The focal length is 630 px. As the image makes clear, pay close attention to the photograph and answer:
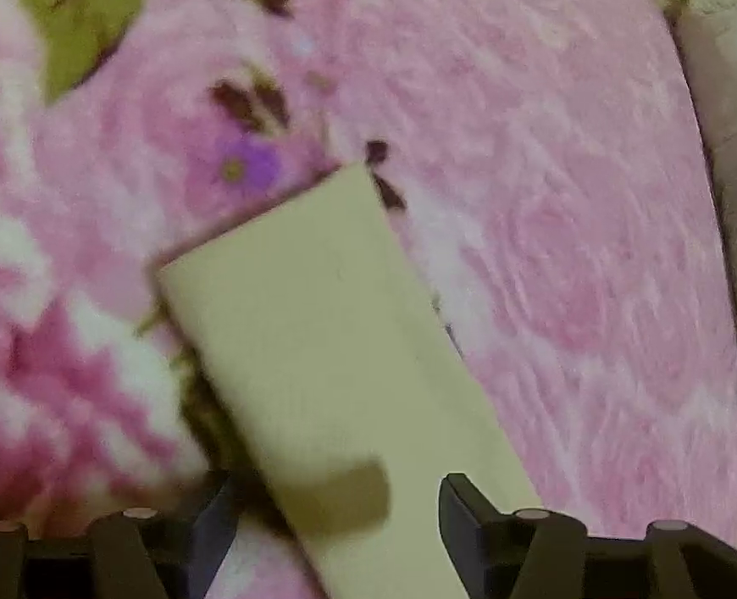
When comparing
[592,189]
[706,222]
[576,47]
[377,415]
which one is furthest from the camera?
[706,222]

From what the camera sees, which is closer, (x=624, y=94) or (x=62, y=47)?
(x=62, y=47)

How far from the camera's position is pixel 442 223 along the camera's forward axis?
0.746 feet

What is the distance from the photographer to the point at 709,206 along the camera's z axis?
1.755ft

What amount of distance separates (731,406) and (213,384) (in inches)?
17.76

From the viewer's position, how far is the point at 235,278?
15.5 centimetres

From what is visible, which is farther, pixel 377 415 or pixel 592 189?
pixel 592 189

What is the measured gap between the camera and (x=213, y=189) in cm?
16.0

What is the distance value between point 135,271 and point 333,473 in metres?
0.072

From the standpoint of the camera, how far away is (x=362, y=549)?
0.158 m

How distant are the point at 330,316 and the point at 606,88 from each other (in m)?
0.343

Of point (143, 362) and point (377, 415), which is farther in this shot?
point (377, 415)

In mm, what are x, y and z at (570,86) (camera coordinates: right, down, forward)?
(127, -134, 364)

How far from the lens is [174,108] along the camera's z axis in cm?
15.8

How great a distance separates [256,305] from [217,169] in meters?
0.039

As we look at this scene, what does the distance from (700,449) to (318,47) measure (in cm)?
34.6

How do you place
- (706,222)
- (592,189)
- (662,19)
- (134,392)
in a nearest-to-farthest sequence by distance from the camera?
(134,392) < (592,189) < (706,222) < (662,19)

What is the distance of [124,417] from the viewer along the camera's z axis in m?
0.128

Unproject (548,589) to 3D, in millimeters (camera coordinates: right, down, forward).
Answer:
(24, 38, 75)

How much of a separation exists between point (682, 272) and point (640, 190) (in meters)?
0.071

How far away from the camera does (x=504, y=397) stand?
225 millimetres

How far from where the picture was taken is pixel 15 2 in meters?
0.131

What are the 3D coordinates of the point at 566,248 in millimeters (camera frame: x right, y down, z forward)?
(96, -25, 294)
